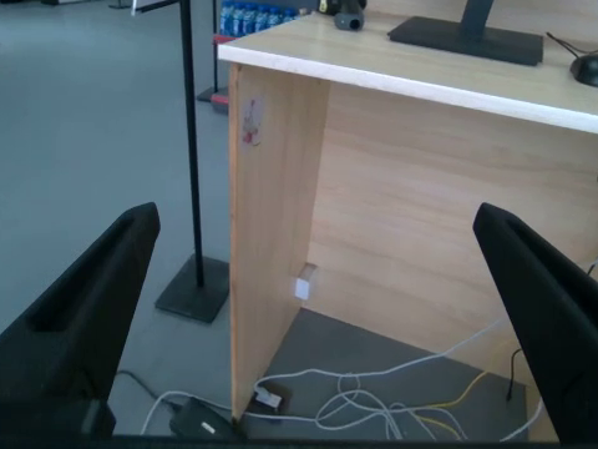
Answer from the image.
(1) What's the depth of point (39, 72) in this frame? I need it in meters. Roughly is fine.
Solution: 2.9 metres.
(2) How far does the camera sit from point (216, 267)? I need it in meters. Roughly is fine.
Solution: 1.5 metres.
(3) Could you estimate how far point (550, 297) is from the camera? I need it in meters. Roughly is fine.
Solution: 0.1 metres.
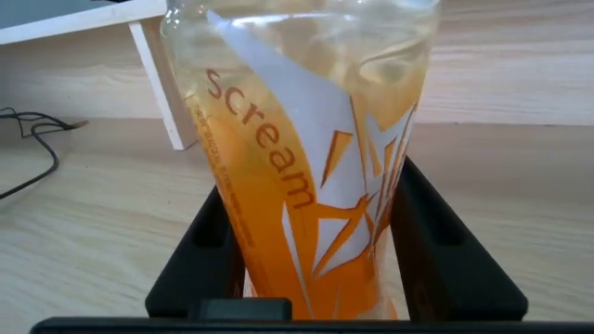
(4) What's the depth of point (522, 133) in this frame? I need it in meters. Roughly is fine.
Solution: 0.3 metres.
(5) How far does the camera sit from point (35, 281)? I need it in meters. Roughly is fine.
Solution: 0.2 metres.
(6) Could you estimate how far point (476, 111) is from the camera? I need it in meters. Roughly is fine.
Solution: 0.3 metres.
